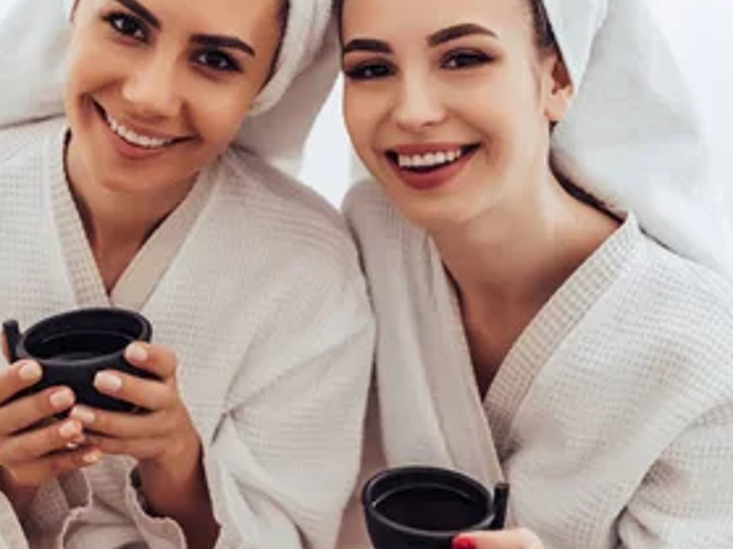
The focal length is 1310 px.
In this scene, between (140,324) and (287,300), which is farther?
(287,300)

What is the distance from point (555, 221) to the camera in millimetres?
1311

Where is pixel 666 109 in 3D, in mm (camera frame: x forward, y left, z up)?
(1316, -300, 165)

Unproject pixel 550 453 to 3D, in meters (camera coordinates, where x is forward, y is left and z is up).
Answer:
(1.34, -0.19, -0.18)

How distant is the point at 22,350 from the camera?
3.50ft

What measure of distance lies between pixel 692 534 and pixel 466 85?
0.48m

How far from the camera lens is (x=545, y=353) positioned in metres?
1.32

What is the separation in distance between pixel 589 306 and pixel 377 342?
245mm

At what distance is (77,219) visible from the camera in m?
1.33

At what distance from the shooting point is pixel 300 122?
141 centimetres

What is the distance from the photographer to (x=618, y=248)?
50.7 inches

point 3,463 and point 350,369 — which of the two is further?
point 350,369

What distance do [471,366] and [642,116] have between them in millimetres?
309

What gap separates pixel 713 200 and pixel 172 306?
583 mm

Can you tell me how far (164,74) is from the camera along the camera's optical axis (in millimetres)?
1180

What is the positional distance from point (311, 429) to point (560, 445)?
259mm

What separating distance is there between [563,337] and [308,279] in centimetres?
27

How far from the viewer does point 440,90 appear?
119 centimetres

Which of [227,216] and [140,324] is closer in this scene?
[140,324]

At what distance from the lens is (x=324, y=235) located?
139cm

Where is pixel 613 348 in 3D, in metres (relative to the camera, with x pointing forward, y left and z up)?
(1.29, -0.24, -0.07)
